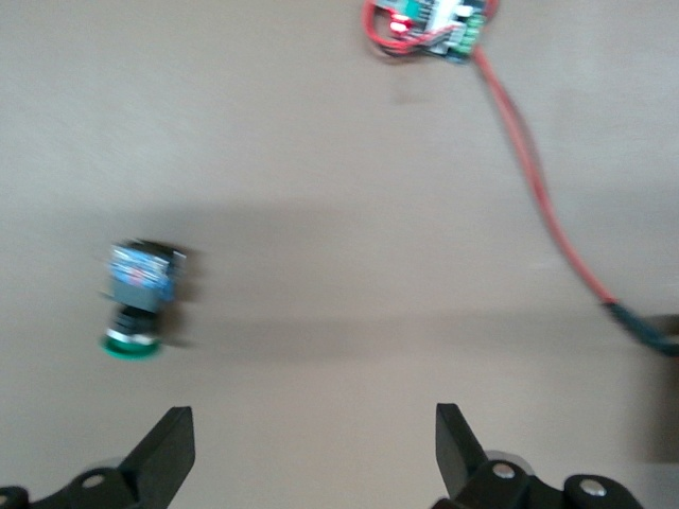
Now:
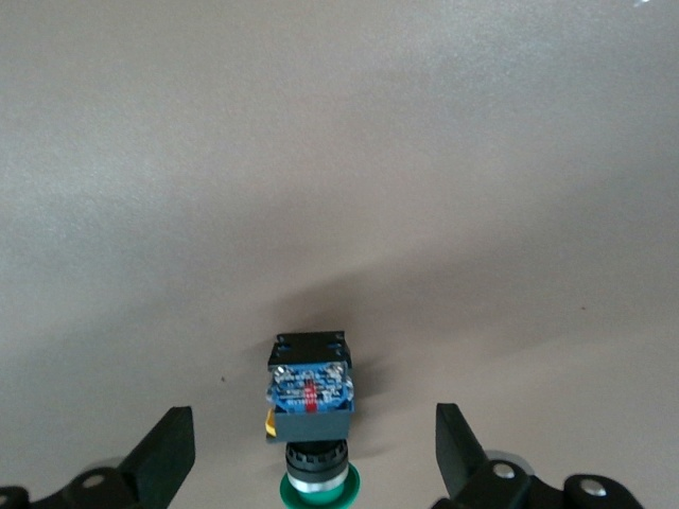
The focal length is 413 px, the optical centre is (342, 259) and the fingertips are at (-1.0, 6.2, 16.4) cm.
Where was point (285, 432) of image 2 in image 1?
[116, 293]
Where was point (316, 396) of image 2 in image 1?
[139, 276]
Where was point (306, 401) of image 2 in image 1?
[132, 276]
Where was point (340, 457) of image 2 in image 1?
[146, 324]
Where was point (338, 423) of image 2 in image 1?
[148, 298]
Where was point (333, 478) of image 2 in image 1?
[137, 335]
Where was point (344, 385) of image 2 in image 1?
[161, 277]
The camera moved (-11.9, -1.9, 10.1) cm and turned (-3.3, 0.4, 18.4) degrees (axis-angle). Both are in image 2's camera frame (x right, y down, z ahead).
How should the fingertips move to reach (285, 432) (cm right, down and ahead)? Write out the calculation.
Match in image 1: (116, 293)
Lens distortion: small
Corrected for the turn = (116, 293) rotated by (3.3, -0.4, -18.4) degrees = (133, 339)
Shift in x = 133 - 285 = -152 px
Pixels from centre = 133 - 342 = -209 px
Depth = (focal length * move right - pixels from centre * move ahead) / shift = (413 * (-11.9) - (-209) * 10.1) / (-152) = (-4914.7 - (-2110.9)) / (-152) = -2803.8 / (-152) = 18.4 cm
Right of the camera = (x - centre x) * depth / focal length = (285 - 342) * 18.4 / 413 = -2.5 cm
Down from the camera = (y - centre y) * depth / focal length = (432 - 259) * 18.4 / 413 = 7.7 cm
From the fingertips = (right, down, depth) - fingertips = (-2.5, 7.7, 18.4) - (-1.0, 6.2, 16.4) = (-1.5, 1.5, 2.0) cm
Is that point where the fingertips would close? no
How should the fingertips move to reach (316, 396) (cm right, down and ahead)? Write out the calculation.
Match in image 1: (139, 276)
Lens distortion: small
Corrected for the turn = (139, 276) rotated by (3.3, -0.4, -18.4) degrees = (148, 316)
Shift in x = 148 - 316 = -168 px
Pixels from centre = 148 - 342 = -194 px
Depth = (focal length * move right - pixels from centre * move ahead) / shift = (413 * (-11.9) - (-194) * 10.1) / (-168) = (-4914.7 - (-1959.4)) / (-168) = -2955.3 / (-168) = 17.6 cm
Right of the camera = (x - centre x) * depth / focal length = (316 - 342) * 17.6 / 413 = -1.1 cm
Down from the camera = (y - centre y) * depth / focal length = (396 - 259) * 17.6 / 413 = 5.8 cm
From the fingertips = (right, down, depth) - fingertips = (-1.1, 5.8, 17.6) - (-1.0, 6.2, 16.4) = (-0.1, -0.4, 1.2) cm
Is that point where the fingertips would close? maybe
